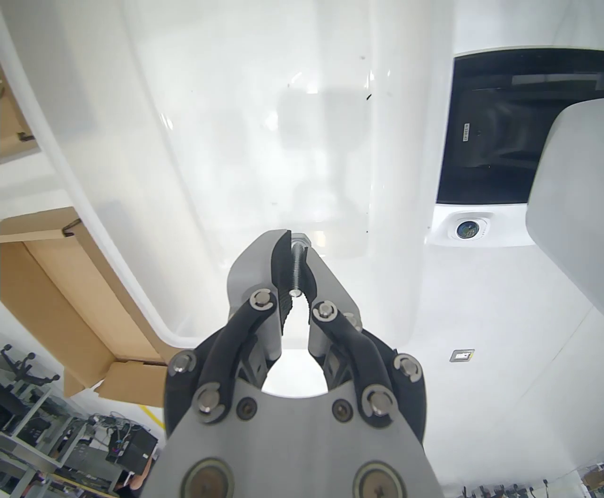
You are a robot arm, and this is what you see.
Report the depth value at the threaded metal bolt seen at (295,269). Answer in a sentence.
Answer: The estimated depth of the threaded metal bolt seen at (295,269) from the camera is 5.0 in.
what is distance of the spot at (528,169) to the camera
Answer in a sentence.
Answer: The distance from the camera to the spot at (528,169) comes out to 19.0 in.
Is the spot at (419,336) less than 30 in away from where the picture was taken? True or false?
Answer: false
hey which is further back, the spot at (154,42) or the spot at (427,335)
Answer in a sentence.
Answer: Between the spot at (154,42) and the spot at (427,335), the one lying at greater depth is the spot at (427,335).
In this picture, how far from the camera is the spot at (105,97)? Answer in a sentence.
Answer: The estimated depth of the spot at (105,97) from the camera is 7.0 in.
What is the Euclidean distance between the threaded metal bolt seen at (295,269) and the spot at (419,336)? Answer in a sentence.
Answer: The vector from the threaded metal bolt seen at (295,269) to the spot at (419,336) has a length of 44.4 in.
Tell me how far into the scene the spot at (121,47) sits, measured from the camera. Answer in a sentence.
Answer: In this image, the depth of the spot at (121,47) is roughly 6.2 in.
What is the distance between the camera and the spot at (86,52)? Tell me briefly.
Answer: The spot at (86,52) is at a depth of 6.3 in.
